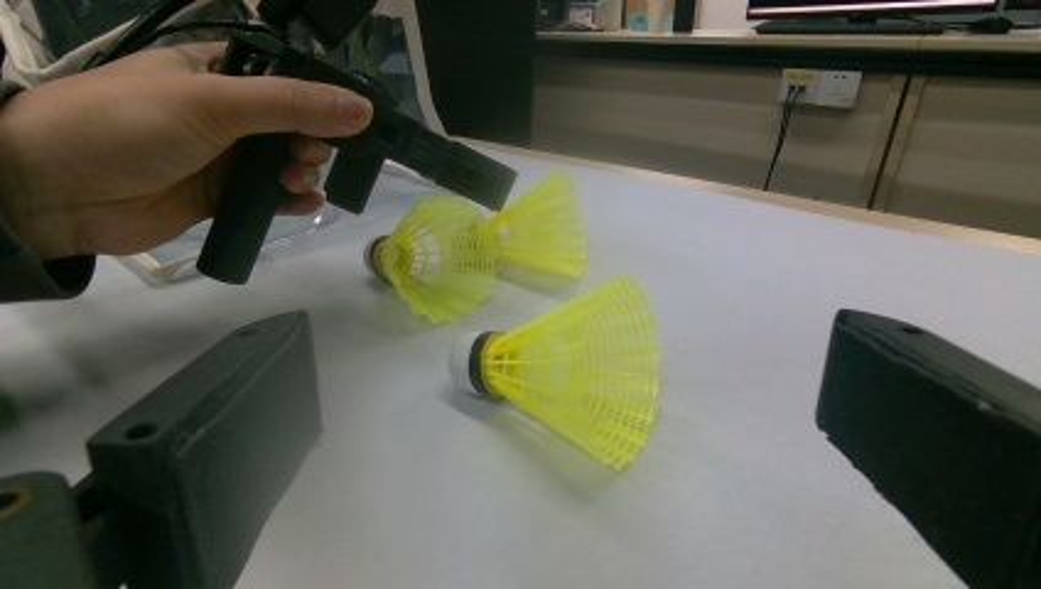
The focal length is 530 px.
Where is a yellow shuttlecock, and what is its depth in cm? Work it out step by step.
Position in the image: (521, 359)
Endpoints: (536, 418), (609, 282)
Span in pixels = √((609 − 536)² + (418 − 282)²) = 154 px
Real span ≈ 5.7 cm
Distance = focal length × real span ÷ span in pixels = 530 × 5.7 ÷ 154 = 19.6 cm
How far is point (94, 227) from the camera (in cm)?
20.3
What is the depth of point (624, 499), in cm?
17.5
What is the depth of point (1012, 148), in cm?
114.7
